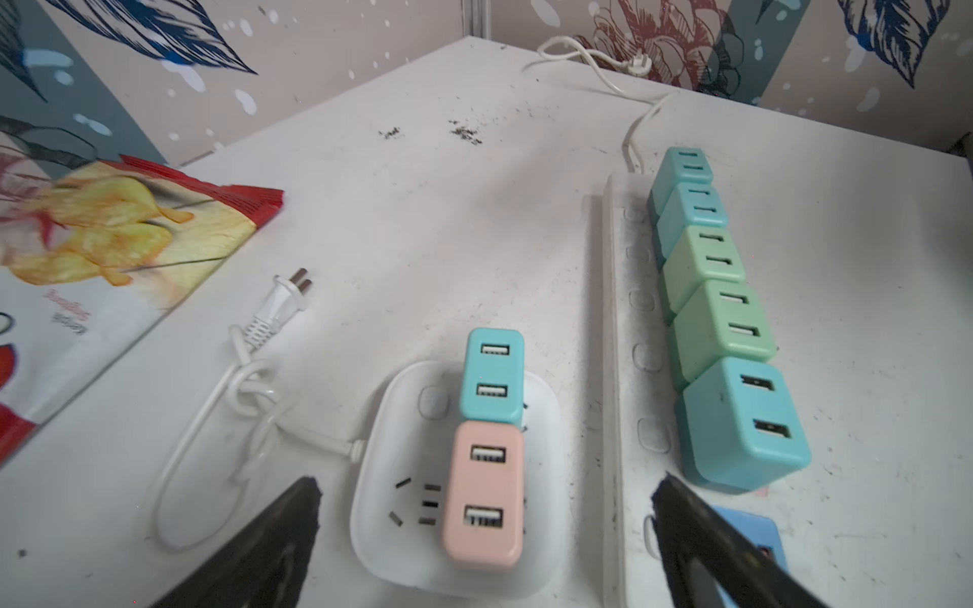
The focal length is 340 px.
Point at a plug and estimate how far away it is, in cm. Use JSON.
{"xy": [484, 490], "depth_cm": 11.6}
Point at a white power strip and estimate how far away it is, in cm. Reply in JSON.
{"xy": [397, 507], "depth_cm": 15.6}
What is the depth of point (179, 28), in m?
0.364
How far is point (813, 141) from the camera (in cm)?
40.2
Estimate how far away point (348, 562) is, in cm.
16.7
